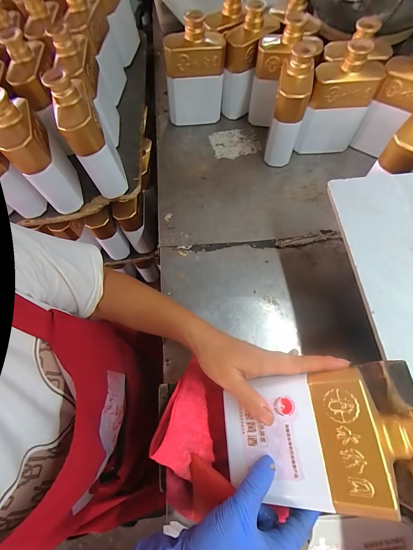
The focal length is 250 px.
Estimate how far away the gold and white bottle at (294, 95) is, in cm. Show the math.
Endpoints: (305, 38), (279, 167)
Physical size ≈ 24.2 cm
Size in pixels = √((305 - 279)² + (167 - 38)²) = 132 px
Distance = focal length · physical size / size in pixels = 250 · 24.2 / 132 = 45.8 cm
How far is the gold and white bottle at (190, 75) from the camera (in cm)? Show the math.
Endpoints: (192, 10), (192, 126)
Physical size ≈ 24.1 cm
Size in pixels = 126 - 10 = 116 px
Distance = focal length · physical size / size in pixels = 250 · 24.1 / 116 = 51.9 cm
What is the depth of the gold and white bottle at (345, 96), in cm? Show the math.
Endpoints: (368, 39), (308, 154)
Physical size ≈ 23.7 cm
Size in pixels = √((368 - 308)² + (154 - 39)²) = 130 px
Distance = focal length · physical size / size in pixels = 250 · 23.7 / 130 = 45.6 cm
